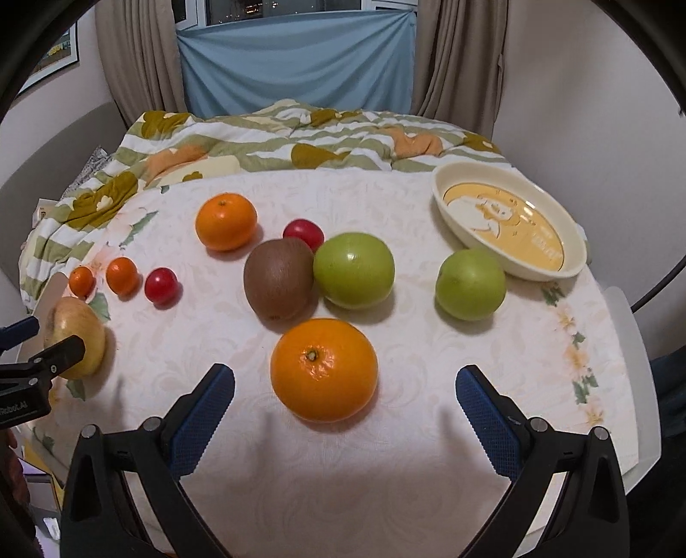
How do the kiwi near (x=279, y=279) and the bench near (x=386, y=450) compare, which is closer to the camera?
The bench
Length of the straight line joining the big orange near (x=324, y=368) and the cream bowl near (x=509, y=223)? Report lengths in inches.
About 10.6 in
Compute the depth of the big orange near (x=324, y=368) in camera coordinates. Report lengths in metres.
About 0.120 m
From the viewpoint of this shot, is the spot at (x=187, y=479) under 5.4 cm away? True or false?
False
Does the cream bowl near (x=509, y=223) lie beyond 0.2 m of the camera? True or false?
True
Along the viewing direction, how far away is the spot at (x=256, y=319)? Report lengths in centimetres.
About 18.7 cm
